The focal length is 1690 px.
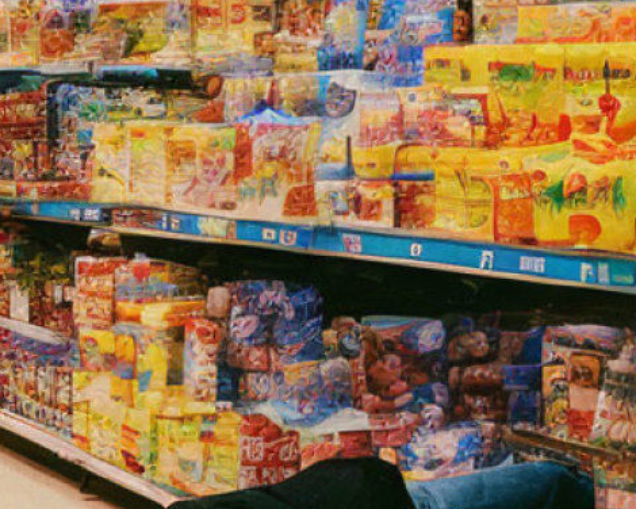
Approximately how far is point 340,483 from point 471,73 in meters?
0.94

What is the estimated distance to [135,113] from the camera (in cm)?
513

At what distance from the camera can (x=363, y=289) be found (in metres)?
4.46

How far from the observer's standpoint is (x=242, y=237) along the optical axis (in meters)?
4.28

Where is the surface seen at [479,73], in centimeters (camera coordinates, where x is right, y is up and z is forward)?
(35, 39, 366)

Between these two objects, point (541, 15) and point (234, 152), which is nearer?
point (541, 15)

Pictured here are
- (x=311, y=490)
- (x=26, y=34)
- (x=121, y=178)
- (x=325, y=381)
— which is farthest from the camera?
(x=26, y=34)

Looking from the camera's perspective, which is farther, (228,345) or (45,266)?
(45,266)

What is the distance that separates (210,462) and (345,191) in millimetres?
849

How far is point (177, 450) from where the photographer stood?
14.3 feet

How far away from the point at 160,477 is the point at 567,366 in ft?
4.63

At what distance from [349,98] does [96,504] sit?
5.02 ft

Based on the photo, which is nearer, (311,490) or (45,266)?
(311,490)

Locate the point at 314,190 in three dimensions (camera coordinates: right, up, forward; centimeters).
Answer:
(-1, 15, 402)

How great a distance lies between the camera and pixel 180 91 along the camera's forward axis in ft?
16.9

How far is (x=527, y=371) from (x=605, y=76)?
0.80 m

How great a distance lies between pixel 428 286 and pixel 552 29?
3.11 feet

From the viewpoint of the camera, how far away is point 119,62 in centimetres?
531

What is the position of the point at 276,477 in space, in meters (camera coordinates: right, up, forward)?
(-0.10, -0.55, 4.20)

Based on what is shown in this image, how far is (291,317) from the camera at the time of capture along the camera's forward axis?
4.21 metres

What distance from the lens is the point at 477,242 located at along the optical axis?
11.4 ft

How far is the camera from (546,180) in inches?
128

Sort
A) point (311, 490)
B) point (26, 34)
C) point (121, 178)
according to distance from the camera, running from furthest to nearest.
1. point (26, 34)
2. point (121, 178)
3. point (311, 490)
